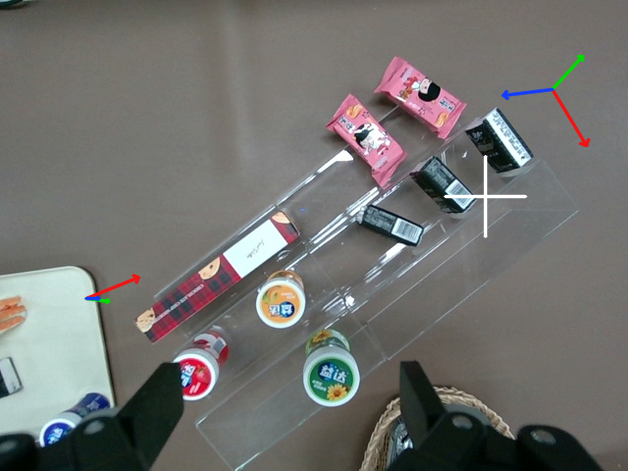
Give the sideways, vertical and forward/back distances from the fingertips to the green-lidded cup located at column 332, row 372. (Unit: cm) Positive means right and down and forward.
[2.2, 10.4, 19.7]
